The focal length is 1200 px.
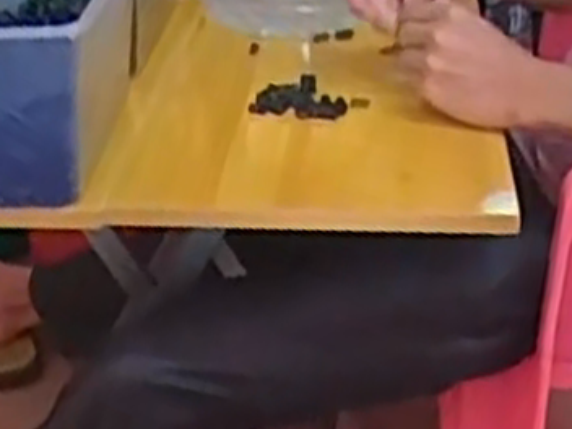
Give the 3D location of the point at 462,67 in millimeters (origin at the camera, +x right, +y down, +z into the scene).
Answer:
(138, -116, 976)

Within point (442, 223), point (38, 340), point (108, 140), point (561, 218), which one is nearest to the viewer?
point (442, 223)

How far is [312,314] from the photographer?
0.977m

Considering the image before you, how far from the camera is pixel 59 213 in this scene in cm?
86.8

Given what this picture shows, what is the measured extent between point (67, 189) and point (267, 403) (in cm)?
27.9

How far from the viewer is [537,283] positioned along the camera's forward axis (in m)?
1.004

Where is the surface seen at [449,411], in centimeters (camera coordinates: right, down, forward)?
(17.3, 21.0, 129.4)

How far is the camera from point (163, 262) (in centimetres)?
108.2

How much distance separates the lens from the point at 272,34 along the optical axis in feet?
4.183

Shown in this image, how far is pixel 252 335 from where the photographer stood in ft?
3.179

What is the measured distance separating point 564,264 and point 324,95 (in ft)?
0.826

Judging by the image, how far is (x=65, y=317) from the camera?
158.1 cm

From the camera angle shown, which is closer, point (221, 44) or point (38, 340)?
point (221, 44)

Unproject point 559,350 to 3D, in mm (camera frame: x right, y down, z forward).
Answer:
(227, 114, 1024)

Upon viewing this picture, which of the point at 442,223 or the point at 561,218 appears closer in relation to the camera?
the point at 442,223

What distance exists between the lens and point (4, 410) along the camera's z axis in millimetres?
1529

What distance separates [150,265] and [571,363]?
0.375m

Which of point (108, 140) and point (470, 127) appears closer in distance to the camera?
point (470, 127)

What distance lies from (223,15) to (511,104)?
413 millimetres

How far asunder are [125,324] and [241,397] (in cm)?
12.4

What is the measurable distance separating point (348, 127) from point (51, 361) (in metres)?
0.766

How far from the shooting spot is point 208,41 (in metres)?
1.184

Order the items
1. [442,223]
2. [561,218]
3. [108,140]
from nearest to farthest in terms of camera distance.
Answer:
[442,223] < [561,218] < [108,140]
